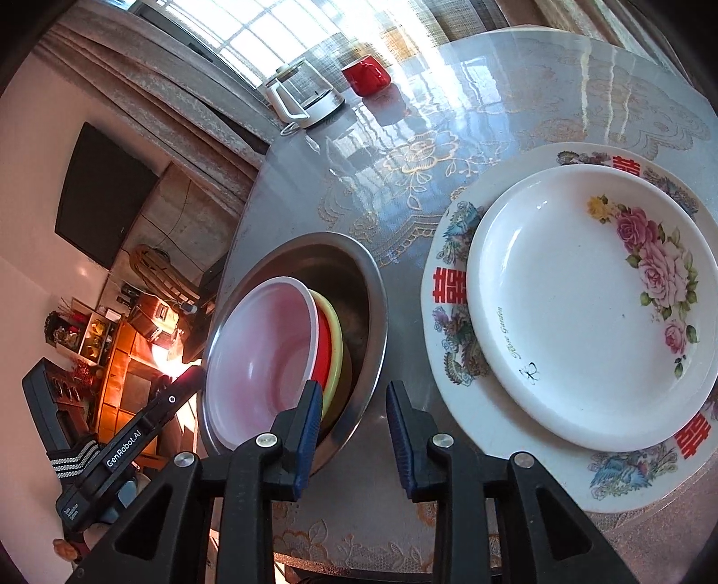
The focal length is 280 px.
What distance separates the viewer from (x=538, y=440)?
0.079 m

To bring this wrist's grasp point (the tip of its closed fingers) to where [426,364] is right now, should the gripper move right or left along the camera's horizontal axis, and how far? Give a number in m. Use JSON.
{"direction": "right", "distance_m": 0.043}

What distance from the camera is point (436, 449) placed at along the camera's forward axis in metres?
0.072

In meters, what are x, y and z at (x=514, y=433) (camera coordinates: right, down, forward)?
(0.063, 0.047, 0.086)

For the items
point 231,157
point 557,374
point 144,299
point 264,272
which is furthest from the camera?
point 144,299

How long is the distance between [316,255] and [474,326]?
0.386 ft

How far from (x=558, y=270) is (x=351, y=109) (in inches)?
22.37

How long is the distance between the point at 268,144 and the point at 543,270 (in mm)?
1107

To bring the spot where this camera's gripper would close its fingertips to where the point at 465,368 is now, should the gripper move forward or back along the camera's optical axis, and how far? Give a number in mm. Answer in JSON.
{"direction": "back", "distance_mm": 18}

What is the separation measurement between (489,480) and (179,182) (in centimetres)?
156.9

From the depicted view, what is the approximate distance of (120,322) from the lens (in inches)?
73.34

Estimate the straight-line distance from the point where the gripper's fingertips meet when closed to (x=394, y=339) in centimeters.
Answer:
6.2

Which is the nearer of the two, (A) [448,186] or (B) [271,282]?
(B) [271,282]

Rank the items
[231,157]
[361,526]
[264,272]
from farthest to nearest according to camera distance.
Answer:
[231,157] > [264,272] > [361,526]

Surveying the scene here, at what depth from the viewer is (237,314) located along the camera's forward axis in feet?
0.616

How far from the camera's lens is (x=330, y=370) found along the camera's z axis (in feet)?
0.428

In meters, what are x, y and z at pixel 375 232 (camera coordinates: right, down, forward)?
(0.020, -0.073, 0.242)

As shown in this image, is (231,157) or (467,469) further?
(231,157)

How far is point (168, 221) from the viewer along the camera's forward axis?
4.169 ft

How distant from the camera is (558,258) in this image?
0.118 meters

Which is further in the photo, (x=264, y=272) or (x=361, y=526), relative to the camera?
(x=264, y=272)

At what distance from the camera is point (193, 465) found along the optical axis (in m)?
0.060

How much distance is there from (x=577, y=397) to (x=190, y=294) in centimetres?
195.4

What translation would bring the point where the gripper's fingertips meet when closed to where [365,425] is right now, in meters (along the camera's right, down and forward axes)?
(0.007, 0.035, 0.036)

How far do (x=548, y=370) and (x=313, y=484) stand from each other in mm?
163

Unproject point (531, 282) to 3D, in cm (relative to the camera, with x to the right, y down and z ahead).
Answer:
(9.4, -1.6, 12.3)

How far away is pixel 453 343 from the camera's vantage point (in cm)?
11.9
